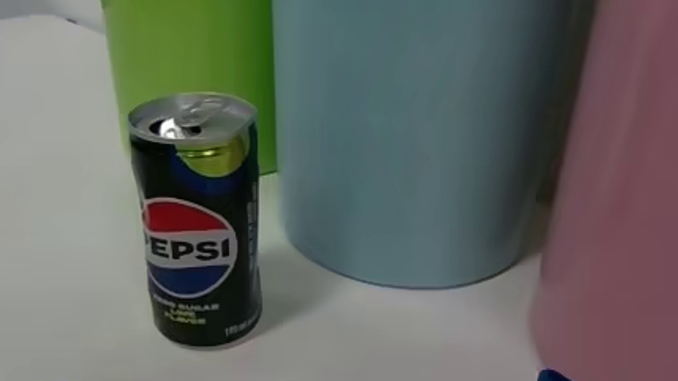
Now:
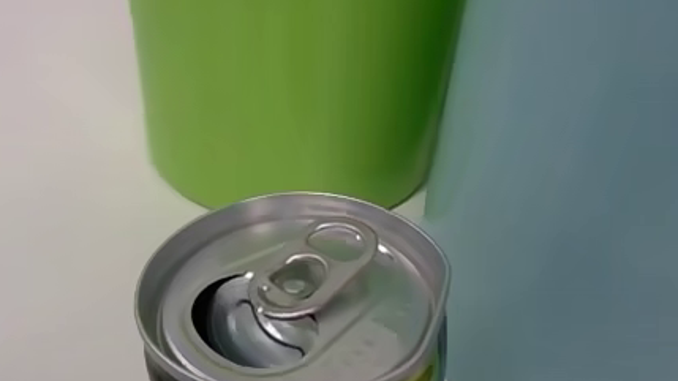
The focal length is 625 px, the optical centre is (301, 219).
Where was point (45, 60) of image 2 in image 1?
[58, 101]
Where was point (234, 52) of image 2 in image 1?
[165, 63]
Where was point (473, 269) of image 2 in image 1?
[289, 164]
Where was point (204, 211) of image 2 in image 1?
hidden
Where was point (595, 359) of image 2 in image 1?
[343, 196]
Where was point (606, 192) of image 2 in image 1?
[321, 94]
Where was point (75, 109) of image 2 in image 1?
[77, 126]
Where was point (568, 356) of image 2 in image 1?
[333, 199]
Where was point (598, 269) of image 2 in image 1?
[330, 139]
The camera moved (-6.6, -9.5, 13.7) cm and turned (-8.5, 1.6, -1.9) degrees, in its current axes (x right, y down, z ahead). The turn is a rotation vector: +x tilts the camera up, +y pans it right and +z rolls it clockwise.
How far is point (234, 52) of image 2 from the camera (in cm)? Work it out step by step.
In image 1: (165, 63)
Lens distortion: small
Without the rotation = (165, 63) rotated by (8.5, -1.6, 1.9) degrees = (146, -47)
Parallax in y = -47 - 52 = -99 px
Pixels from centre = -47 - 219 = -266 px
Depth = (focal length * move down - pixels from centre * move ahead) / parallax = (625 * (-9.5) - (-266) * 13.7) / (-99) = (-5937.5 - (-3644.2)) / (-99) = -2293.3 / (-99) = 23.2 cm
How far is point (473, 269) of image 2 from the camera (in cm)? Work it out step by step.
In image 1: (289, 164)
Lens distortion: small
Without the rotation = (289, 164) rotated by (8.5, -1.6, 1.9) degrees = (274, 68)
Parallax in y = 68 - 269 = -201 px
Pixels from centre = 68 - 219 = -151 px
Depth = (focal length * move down - pixels from centre * move ahead) / parallax = (625 * (-9.5) - (-151) * 13.7) / (-201) = (-5937.5 - (-2068.7)) / (-201) = -3868.8 / (-201) = 19.2 cm
